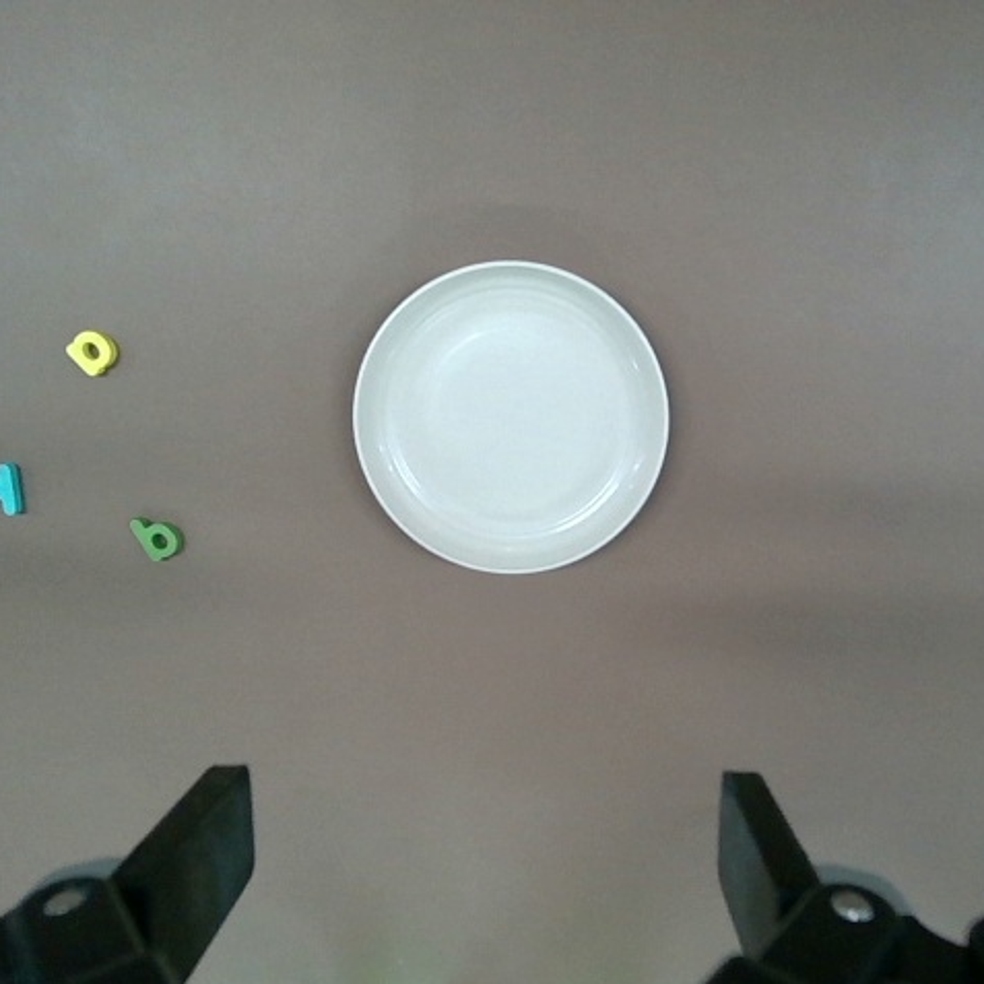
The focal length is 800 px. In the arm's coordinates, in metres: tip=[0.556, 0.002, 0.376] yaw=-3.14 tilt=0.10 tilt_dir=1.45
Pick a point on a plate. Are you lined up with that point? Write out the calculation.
Plate: pixel (510, 403)
Where the gripper would land: (530, 466)
Error right in the picture ≈ -0.013 m
Error up in the picture ≈ 0.042 m
Picture right, in the arm's axes = (cos(yaw), sin(yaw)) = (cos(-3.14), sin(-3.14)) = (-1.000, -0.002)
Picture up, in the arm's axes = (-sin(yaw), cos(yaw)) = (0.002, -1.000)
Move = error right * picture right + error up * picture up = -0.013 * (-1.000, -0.002) + 0.042 * (0.002, -1.000) = (0.013, -0.042) m
Goal = tip + move = (0.556, 0.002) + (0.013, -0.042) = (0.569, -0.040) m
Distance to move = sqrt(0.013^2 + (-0.042)^2) = 0.044 m
Lined up (within 0.02 m)? 0.044 >= 0.02, so no
